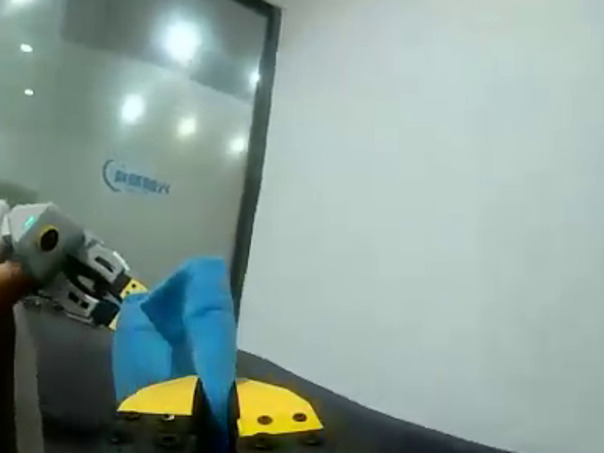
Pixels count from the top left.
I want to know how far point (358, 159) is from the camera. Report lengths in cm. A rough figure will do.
96 cm.
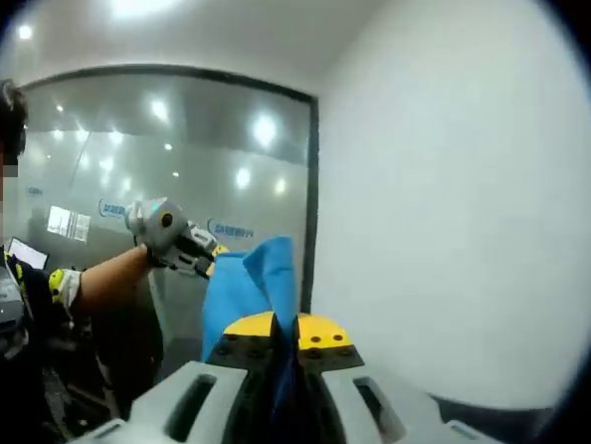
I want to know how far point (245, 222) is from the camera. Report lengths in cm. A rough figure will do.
110 cm.
